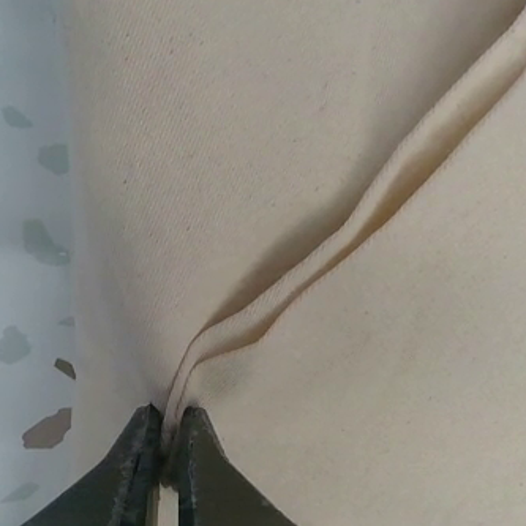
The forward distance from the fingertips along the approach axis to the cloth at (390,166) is 79mm.
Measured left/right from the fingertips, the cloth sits 65mm right.
